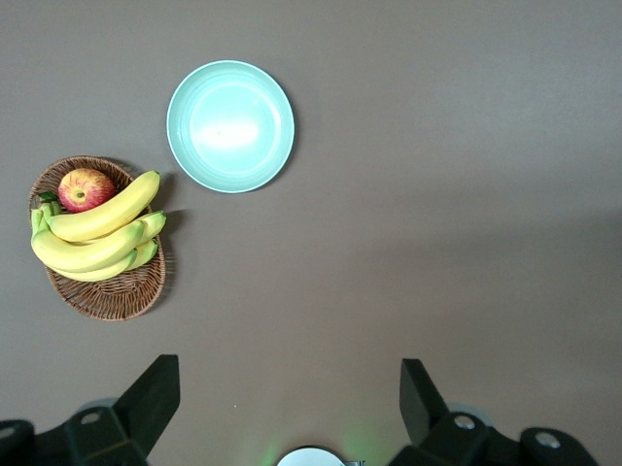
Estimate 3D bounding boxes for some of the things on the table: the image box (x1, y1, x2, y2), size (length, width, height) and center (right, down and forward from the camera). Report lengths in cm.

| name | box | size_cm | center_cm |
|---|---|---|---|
| turquoise plate | [167, 60, 294, 193] | [19.4, 19.3, 2.0] | [-12.5, -16.5, 59.7] |

